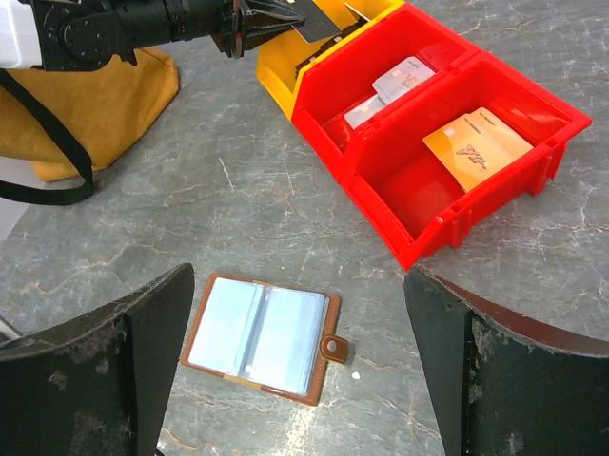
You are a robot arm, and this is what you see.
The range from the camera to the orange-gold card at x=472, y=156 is 36 centimeters.
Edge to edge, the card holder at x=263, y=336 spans 10 centimeters.
